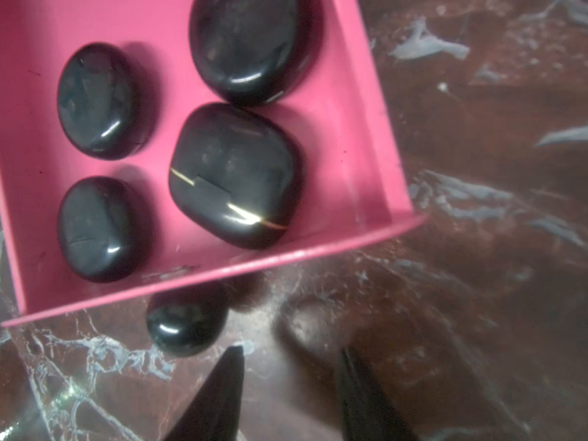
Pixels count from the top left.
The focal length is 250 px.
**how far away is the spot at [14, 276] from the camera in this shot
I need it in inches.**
approximately 4.4 inches

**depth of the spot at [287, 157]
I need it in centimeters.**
approximately 8.1 centimeters

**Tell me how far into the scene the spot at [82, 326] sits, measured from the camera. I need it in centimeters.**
approximately 15.6 centimeters

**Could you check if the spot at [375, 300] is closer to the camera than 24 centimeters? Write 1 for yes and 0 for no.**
1

